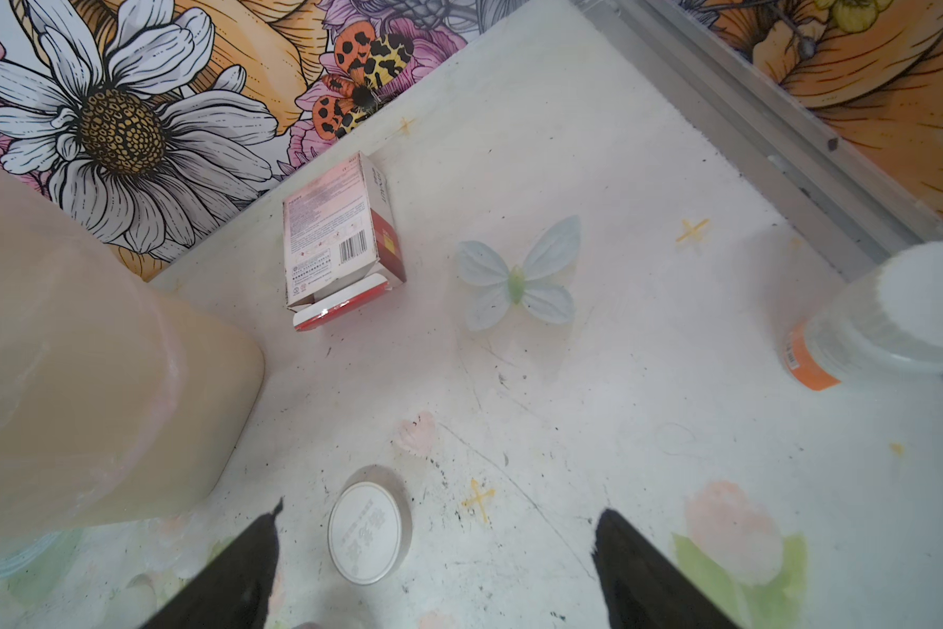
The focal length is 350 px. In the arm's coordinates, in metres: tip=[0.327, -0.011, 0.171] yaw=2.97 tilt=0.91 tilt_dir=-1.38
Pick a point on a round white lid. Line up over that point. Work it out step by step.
Round white lid: at (363, 535)
Where the gripper would land: (538, 497)
Error right in the image ≈ -0.126 m
Error up in the image ≈ -0.028 m
Image right, in the arm's axes = (cos(yaw), sin(yaw)) = (cos(2.97), sin(2.97)) = (-0.985, 0.171)
Image up, in the arm's axes = (-sin(yaw), cos(yaw)) = (-0.171, -0.985)
Move = error right × image right + error up × image up = -0.126 × (-0.985, 0.171) + (-0.028) × (-0.171, -0.985) = (0.129, 0.006) m
New position = tip + move = (0.327, -0.011) + (0.129, 0.006) = (0.456, -0.005) m
Distance to move = √(0.129² + 0.006²) = 0.129 m
Lined up already (within 0.02 m)? 0.129 ≥ 0.02, so no
